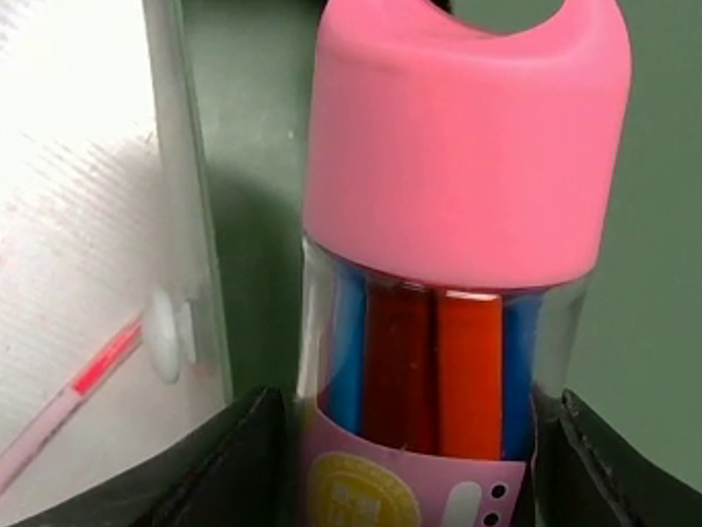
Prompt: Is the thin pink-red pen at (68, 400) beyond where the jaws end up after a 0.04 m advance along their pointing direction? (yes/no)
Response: Yes.

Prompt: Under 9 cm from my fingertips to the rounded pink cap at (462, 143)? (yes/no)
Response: Yes.

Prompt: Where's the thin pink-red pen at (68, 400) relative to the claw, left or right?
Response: Going by the photo, left.

